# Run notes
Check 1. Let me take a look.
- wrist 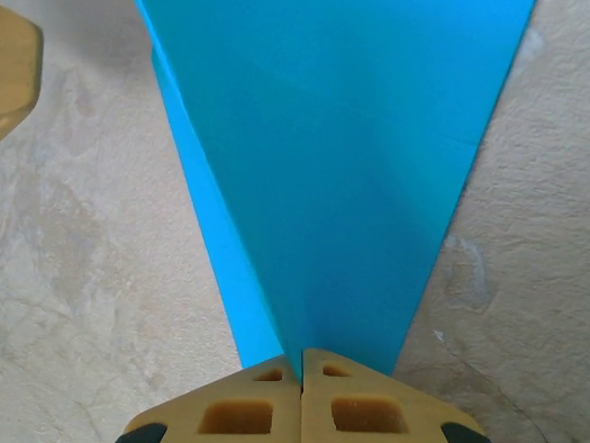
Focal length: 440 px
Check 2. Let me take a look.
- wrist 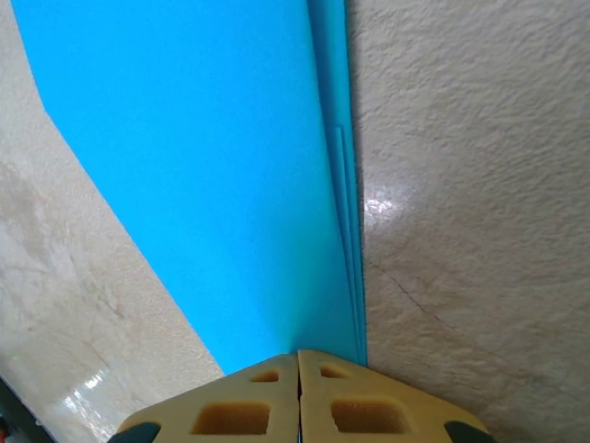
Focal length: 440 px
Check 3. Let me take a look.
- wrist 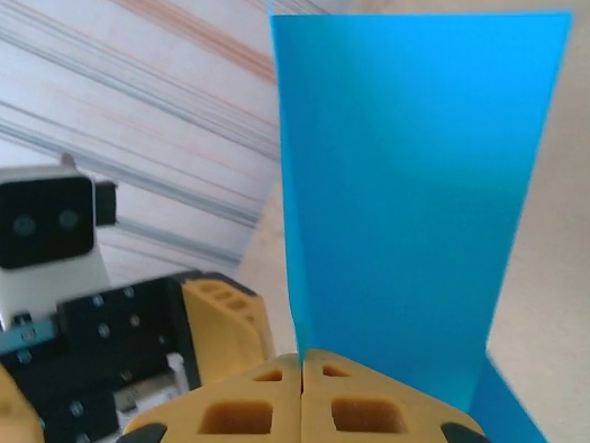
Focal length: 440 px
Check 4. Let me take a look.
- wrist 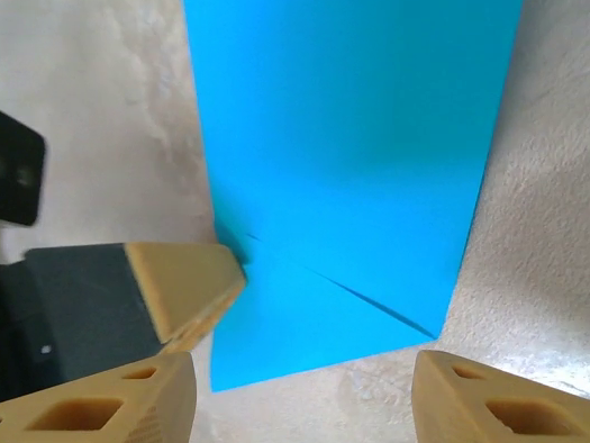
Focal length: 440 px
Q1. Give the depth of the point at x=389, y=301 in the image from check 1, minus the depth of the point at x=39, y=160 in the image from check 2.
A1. -5.1 cm

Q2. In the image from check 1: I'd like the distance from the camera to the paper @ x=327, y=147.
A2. Approx. 8.9 cm

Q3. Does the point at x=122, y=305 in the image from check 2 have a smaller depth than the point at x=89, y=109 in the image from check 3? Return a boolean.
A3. True

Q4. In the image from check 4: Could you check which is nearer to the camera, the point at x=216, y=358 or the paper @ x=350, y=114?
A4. The paper @ x=350, y=114

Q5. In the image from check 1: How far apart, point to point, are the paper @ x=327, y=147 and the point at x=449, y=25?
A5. Approx. 3.2 cm

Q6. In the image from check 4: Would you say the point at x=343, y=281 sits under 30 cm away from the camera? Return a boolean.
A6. True

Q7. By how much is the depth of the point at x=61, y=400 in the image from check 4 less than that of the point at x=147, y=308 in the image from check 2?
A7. 6.0 cm

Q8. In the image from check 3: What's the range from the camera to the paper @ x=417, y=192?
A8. Approx. 9.7 cm

